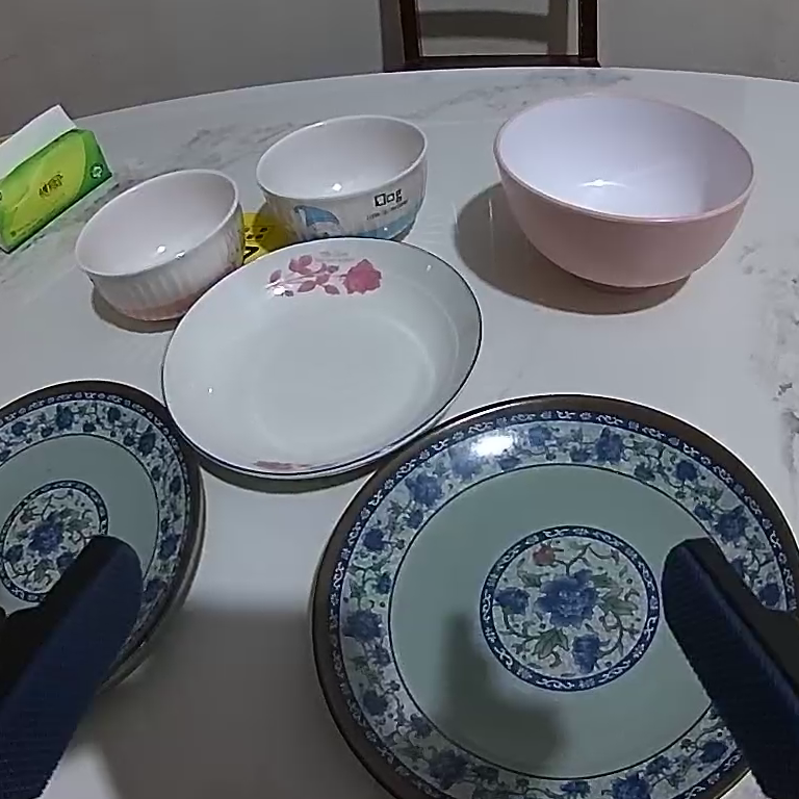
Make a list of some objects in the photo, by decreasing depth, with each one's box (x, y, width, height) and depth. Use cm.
- small white bowl: [257, 115, 170, 126]; 45.9 cm
- small white bowl: [75, 170, 167, 151]; 43.2 cm
- pink bowl: [495, 96, 259, 193]; 41.3 cm
- white floral dish: [162, 238, 319, 242]; 36.0 cm

